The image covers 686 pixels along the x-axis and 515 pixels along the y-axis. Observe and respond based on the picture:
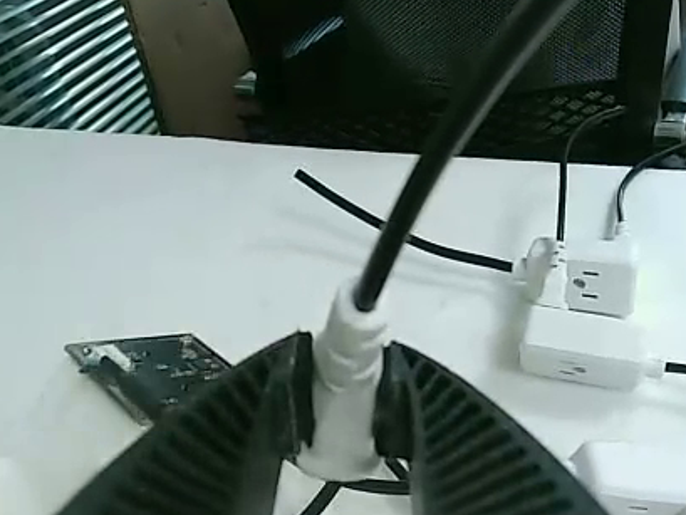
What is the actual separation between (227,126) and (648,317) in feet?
3.76

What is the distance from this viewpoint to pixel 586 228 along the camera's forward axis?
1.308 ft

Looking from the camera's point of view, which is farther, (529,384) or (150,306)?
(150,306)

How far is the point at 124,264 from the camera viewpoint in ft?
1.38

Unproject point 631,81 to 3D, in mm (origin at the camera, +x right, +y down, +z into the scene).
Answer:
(266, -163, 684)

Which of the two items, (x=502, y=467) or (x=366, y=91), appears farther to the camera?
(x=366, y=91)

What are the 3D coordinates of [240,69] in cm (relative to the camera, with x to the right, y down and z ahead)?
(-19.0, -34.9, 141.2)

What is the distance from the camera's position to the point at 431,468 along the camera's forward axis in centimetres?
10.0

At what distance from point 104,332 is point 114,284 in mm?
39

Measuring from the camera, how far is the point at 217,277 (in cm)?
40.2

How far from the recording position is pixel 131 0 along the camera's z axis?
1171 mm

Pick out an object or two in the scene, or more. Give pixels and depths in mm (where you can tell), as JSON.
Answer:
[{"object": "white two-prong plug", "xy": [349, 327], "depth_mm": 119}, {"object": "thick black cord", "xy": [500, 59]}]

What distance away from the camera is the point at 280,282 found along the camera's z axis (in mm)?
391

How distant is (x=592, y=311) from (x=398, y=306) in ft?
0.30

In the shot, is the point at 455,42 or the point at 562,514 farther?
the point at 455,42

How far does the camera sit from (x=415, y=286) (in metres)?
0.38

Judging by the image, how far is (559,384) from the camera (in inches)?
12.22

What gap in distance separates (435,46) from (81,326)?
458mm
